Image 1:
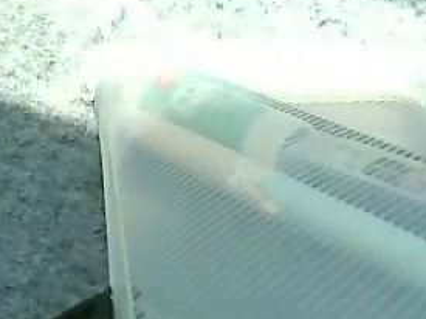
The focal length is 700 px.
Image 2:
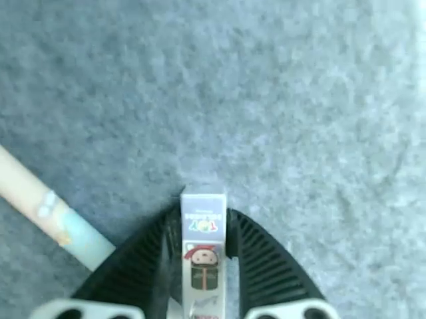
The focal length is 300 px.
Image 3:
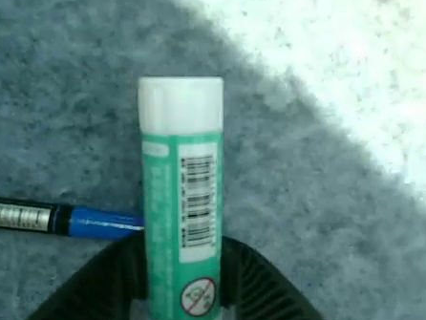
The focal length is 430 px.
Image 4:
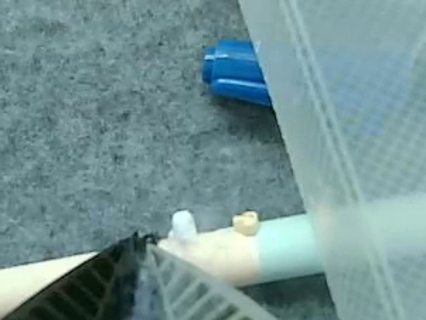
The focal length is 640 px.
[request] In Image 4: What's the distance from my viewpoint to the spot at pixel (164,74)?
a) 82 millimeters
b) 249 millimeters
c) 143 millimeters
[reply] c) 143 millimeters
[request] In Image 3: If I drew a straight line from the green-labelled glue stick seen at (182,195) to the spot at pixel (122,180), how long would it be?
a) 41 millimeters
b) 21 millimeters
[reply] a) 41 millimeters
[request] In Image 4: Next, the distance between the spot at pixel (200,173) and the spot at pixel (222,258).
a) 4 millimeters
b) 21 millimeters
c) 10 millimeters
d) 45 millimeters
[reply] b) 21 millimeters
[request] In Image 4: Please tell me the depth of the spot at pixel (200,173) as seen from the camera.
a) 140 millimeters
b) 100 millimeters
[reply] a) 140 millimeters
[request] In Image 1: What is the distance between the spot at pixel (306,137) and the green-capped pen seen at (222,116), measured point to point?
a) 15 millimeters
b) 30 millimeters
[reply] b) 30 millimeters
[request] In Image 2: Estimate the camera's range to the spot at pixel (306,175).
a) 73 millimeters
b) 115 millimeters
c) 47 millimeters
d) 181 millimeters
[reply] b) 115 millimeters
